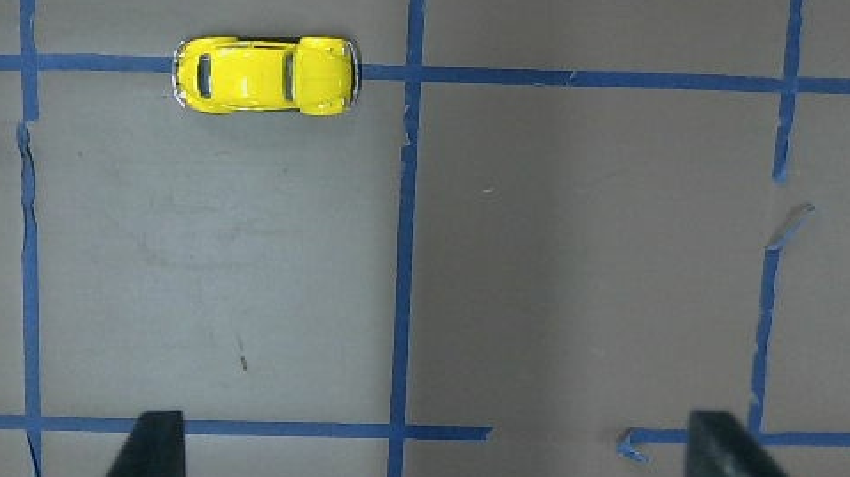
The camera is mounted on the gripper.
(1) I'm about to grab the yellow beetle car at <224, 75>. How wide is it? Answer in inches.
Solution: About 1.7 inches
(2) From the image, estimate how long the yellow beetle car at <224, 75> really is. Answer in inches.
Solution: About 4.5 inches
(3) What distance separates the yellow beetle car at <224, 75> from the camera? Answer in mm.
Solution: About 481 millimetres
